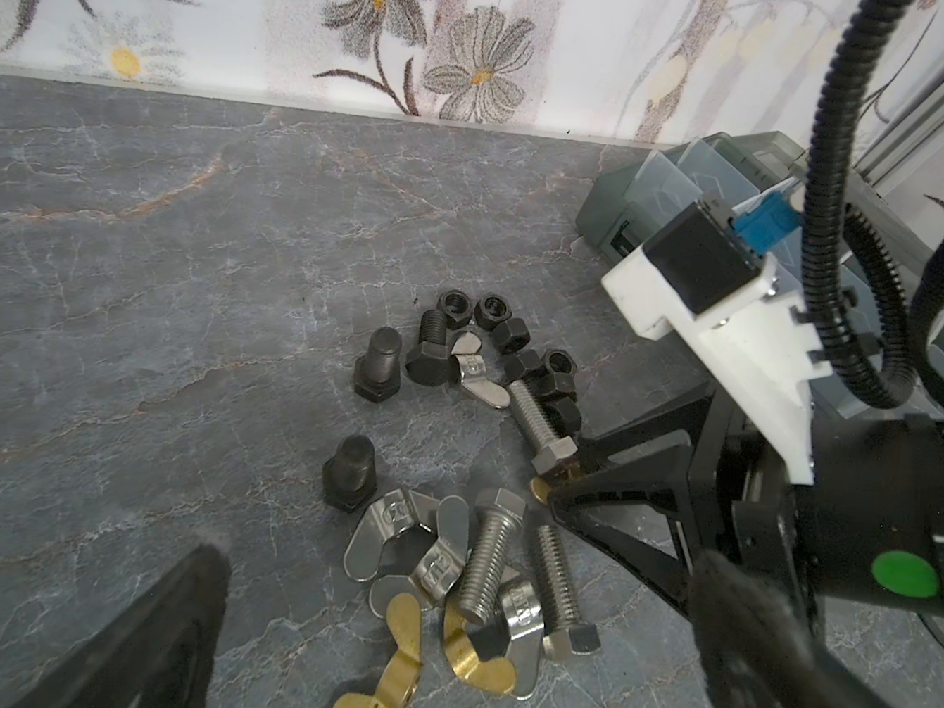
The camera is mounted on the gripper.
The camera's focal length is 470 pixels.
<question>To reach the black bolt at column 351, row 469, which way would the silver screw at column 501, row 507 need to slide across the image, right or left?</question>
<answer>left</answer>
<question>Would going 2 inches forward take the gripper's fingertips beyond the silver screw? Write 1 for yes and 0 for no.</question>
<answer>0</answer>
